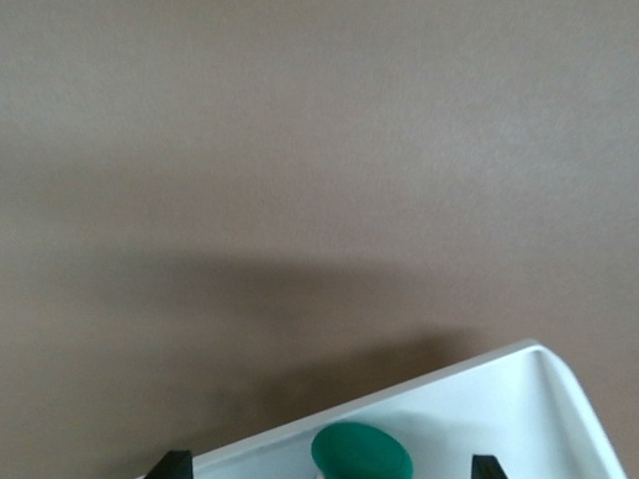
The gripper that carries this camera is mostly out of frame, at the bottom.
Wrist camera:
Prompt: Give the two-axis move, ignoring depth, that centers the gripper on the drawer near (549,421). Reply in plain English.
Response: To aim the arm at the drawer near (549,421), jog it 0.085 metres to the right and 0.004 metres up.

Prompt: How far should the hand move laterally to line up with the green-capped button near (362,462)? Reply in plain English.
Response: The lateral shift required before the jaws line up with the green-capped button near (362,462) is 0.009 metres to the right.

Prompt: Forward gap along the gripper's pointing direction between gripper tips and the green-capped button near (362,462)? Reply in plain English.
Response: In the gripper's forward direction, the gap from the tips to the green-capped button near (362,462) measures 0.016 metres.

Prompt: Please tell me the depth of the drawer near (549,421) as seen from the camera. Reply in plain English.
Response: The distance between the camera and the drawer near (549,421) comes out to 0.193 metres.

